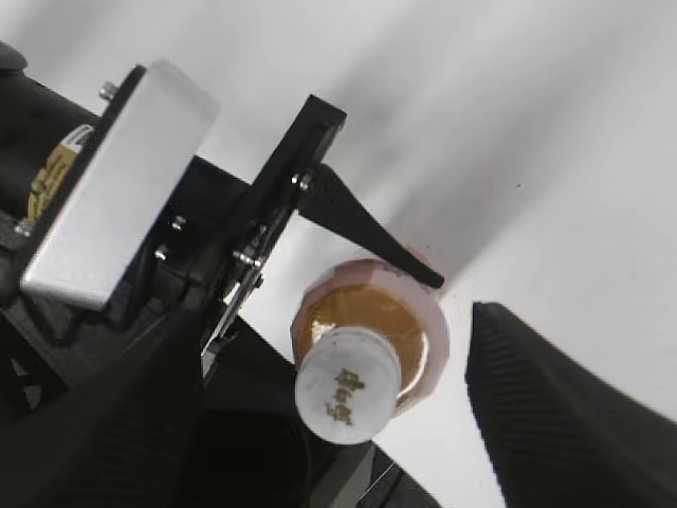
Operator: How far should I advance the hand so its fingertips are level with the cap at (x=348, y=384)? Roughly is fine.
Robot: Close to 16 mm.
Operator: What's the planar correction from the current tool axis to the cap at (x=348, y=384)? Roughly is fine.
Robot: Move 4 mm to the right and 26 mm down to align with the cap at (x=348, y=384).
